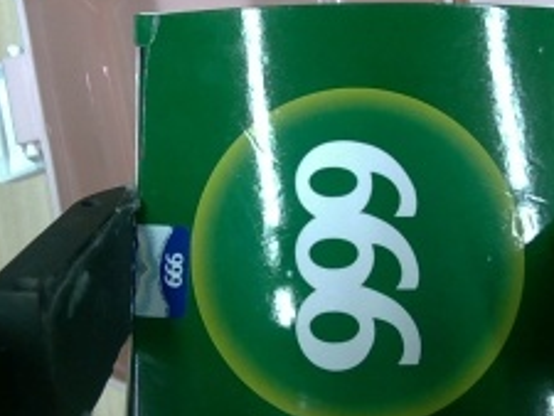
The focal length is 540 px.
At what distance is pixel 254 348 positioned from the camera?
8.4 cm

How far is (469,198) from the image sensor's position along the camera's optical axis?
0.081m

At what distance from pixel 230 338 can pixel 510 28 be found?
6.6cm

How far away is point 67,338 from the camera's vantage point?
0.226 feet

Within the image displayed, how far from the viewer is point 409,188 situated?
8.2 centimetres

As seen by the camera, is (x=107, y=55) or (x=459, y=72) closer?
(x=459, y=72)

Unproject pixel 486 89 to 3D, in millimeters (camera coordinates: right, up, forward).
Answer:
(33, 18, 81)

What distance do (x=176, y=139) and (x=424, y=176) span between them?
3.9cm

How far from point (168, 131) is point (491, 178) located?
0.167ft

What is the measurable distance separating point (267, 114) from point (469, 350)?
4.8cm

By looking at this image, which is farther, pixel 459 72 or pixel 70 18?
pixel 70 18

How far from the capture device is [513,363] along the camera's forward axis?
0.266ft

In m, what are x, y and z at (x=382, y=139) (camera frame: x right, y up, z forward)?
(0.016, 0.011, 0.082)

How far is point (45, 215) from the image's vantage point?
0.311m

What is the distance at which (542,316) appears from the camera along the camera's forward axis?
81mm

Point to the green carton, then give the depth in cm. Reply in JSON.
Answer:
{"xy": [348, 242], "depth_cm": 8.2}

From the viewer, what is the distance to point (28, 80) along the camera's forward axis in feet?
0.610

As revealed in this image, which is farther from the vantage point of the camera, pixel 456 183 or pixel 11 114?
pixel 11 114
